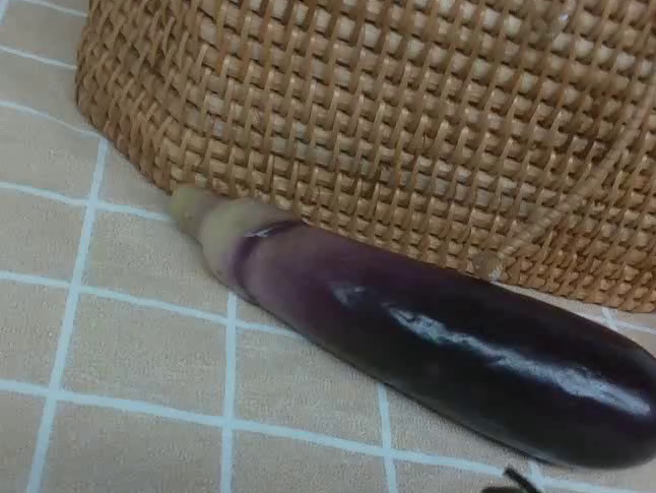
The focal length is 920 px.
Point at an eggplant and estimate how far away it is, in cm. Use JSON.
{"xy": [454, 352], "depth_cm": 25.4}
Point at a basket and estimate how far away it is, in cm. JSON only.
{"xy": [422, 97], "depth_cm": 27.4}
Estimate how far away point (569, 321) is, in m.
0.26
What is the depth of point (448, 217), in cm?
30.4
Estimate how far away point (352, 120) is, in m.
0.28
